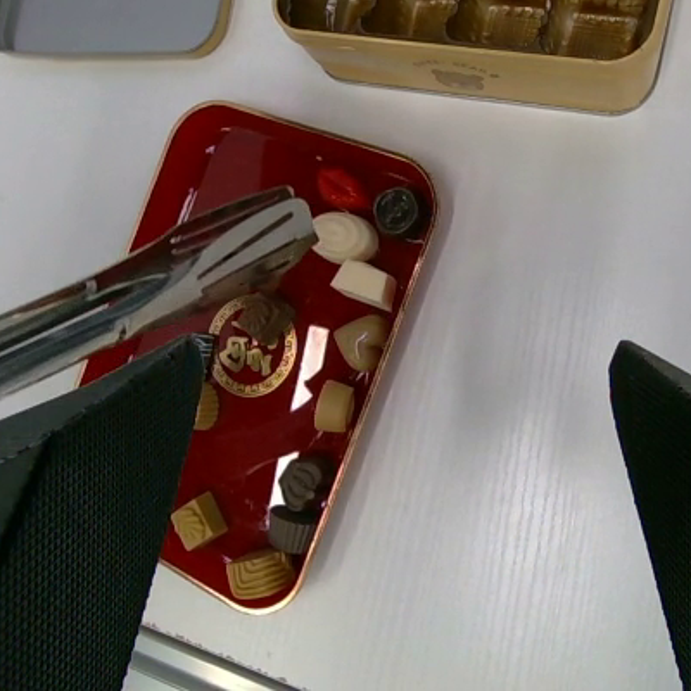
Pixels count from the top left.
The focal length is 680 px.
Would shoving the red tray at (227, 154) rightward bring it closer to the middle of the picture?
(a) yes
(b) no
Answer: a
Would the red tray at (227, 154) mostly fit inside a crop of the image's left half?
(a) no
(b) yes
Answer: b
